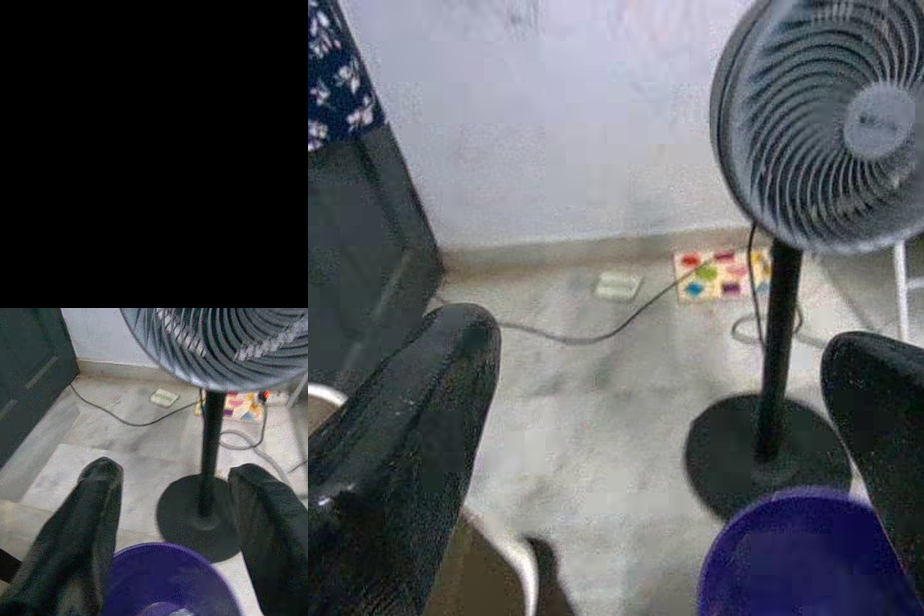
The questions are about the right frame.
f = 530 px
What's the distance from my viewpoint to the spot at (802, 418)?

92.5 centimetres

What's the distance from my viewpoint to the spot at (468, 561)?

27.3 centimetres

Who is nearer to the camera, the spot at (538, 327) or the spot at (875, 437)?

the spot at (875, 437)

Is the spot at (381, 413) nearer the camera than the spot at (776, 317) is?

yes

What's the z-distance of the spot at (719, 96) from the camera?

42.7 centimetres

